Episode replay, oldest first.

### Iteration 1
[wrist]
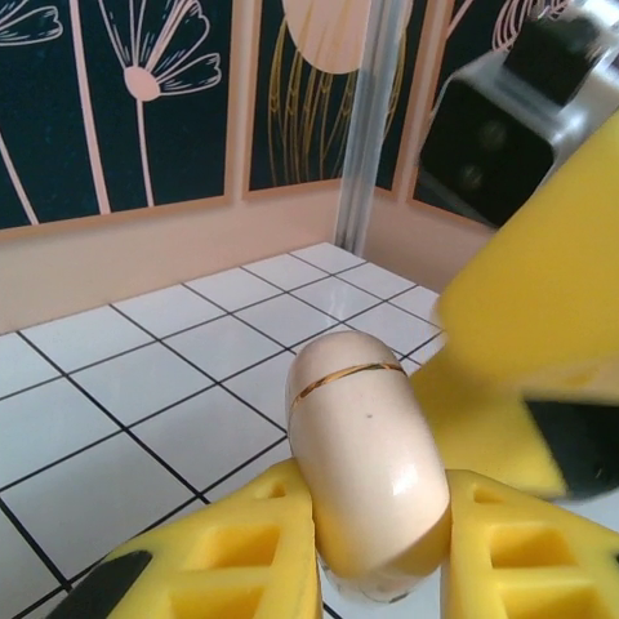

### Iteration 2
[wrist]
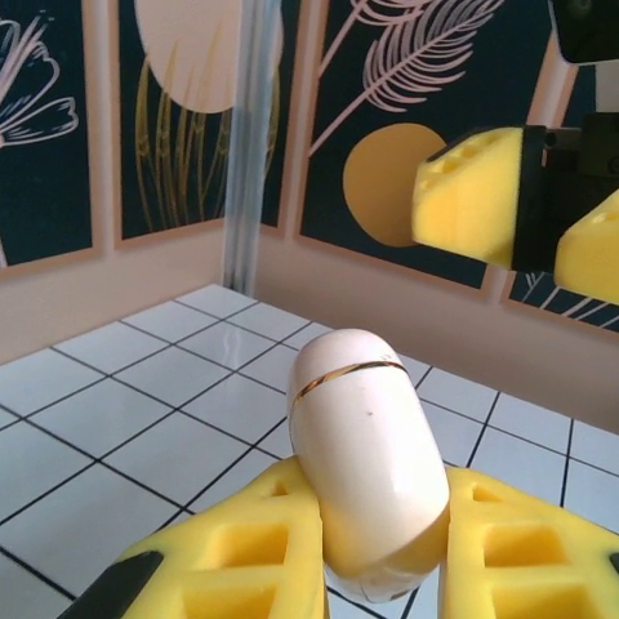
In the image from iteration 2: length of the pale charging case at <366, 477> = 4.2 cm
